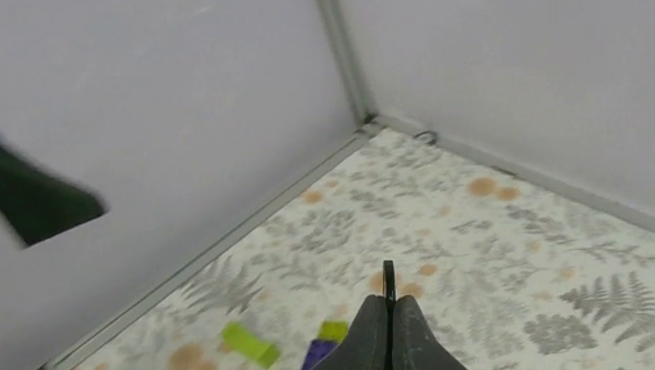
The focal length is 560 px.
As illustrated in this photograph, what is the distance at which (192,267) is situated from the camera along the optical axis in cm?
86.0

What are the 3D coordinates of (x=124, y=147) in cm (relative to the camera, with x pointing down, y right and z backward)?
(-4.9, -27.4, -80.5)

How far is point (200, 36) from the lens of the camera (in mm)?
816

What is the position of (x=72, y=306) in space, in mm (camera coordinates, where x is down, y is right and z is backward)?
(176, -364, -836)

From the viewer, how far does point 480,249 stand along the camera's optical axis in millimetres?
681

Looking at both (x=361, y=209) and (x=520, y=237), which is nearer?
(x=520, y=237)

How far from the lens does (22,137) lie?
2.391ft

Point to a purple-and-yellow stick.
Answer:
(317,357)

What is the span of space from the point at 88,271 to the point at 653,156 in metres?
0.764

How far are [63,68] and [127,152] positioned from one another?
0.132 meters

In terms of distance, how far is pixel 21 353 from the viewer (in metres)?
0.807

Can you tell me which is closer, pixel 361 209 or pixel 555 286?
pixel 555 286

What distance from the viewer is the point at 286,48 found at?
90.4cm

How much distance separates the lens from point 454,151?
856 mm

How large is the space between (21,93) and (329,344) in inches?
18.42

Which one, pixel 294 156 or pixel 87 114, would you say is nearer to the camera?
pixel 87 114

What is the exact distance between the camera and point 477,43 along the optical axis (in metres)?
0.720

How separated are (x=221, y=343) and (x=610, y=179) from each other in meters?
0.530
